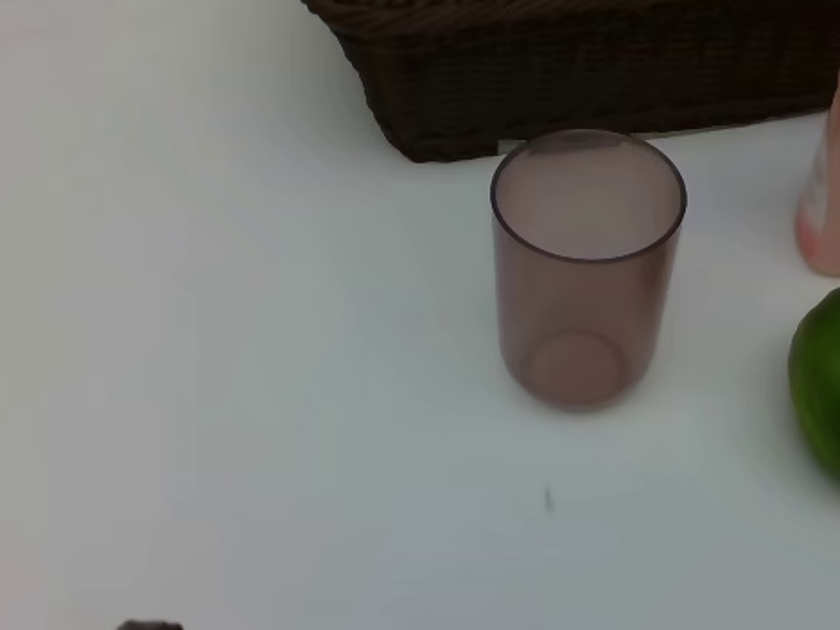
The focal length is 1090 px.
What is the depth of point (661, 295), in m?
0.431
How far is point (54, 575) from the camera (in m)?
0.417
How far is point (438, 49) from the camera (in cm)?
49.7
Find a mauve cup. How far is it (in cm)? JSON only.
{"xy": [586, 270], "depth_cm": 39.1}
